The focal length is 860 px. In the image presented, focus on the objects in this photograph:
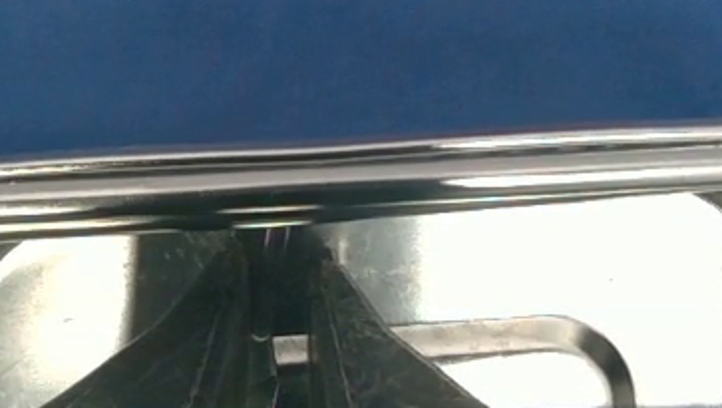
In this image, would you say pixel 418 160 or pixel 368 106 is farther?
pixel 368 106

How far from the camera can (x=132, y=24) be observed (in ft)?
0.49

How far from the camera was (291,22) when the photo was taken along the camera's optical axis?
0.15 metres

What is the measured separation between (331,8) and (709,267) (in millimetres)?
81

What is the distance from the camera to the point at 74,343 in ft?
0.49

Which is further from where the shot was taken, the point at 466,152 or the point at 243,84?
the point at 243,84

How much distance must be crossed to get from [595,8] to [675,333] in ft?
0.20

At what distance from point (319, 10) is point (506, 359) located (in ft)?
0.23

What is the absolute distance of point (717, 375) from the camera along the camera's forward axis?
0.16 meters

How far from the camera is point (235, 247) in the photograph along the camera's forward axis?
143 millimetres

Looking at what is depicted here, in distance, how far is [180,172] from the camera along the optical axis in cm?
10.7

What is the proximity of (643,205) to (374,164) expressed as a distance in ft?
0.22

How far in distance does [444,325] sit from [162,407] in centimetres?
8.0

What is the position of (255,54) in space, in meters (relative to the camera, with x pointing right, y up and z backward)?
(-0.019, 0.027, -0.151)

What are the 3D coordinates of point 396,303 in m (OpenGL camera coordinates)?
(0.006, -0.017, -0.153)

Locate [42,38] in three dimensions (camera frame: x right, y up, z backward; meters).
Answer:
(-0.057, 0.029, -0.148)

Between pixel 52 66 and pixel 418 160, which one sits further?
pixel 52 66

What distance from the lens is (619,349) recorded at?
0.519ft

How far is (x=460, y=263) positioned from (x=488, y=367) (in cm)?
2.0

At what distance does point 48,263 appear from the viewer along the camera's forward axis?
14.4 centimetres

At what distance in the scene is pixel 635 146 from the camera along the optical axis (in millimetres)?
100
